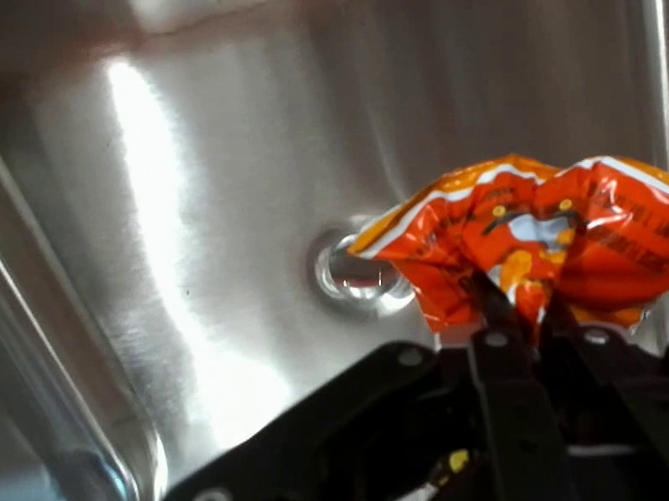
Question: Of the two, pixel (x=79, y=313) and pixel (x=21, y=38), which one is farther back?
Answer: pixel (x=79, y=313)

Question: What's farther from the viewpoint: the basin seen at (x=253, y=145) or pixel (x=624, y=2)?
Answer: basin seen at (x=253, y=145)

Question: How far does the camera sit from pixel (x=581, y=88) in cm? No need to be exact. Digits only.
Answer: 30

